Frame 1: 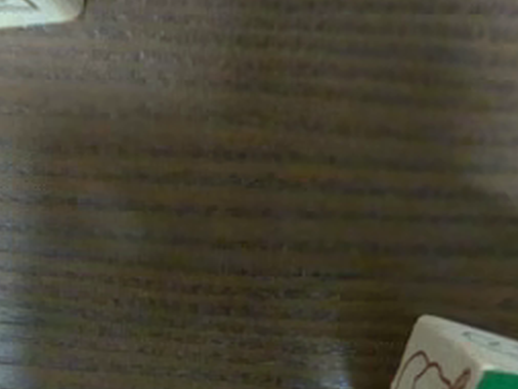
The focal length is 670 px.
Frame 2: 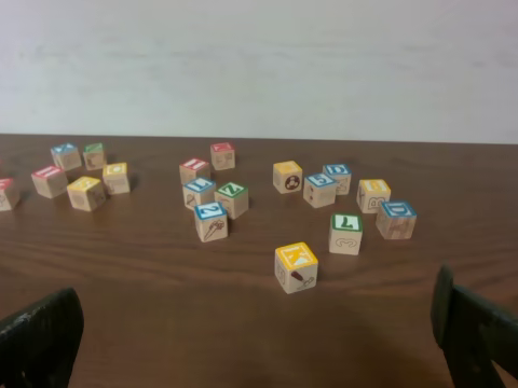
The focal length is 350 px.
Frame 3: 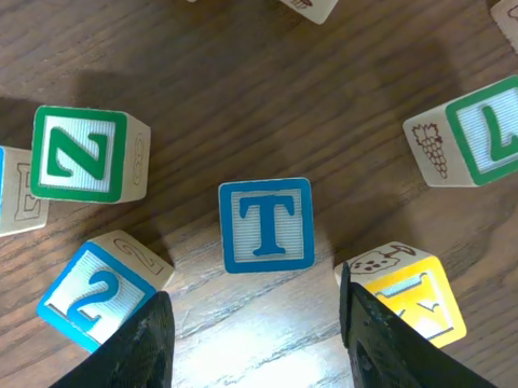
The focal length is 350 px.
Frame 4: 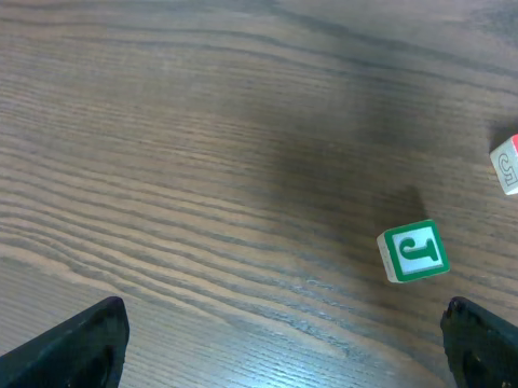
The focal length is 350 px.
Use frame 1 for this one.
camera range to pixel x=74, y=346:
0.11 m.
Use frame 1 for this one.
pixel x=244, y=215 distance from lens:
0.11 m.
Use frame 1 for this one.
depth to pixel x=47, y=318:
0.11 m.
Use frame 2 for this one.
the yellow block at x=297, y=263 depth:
0.31 m.
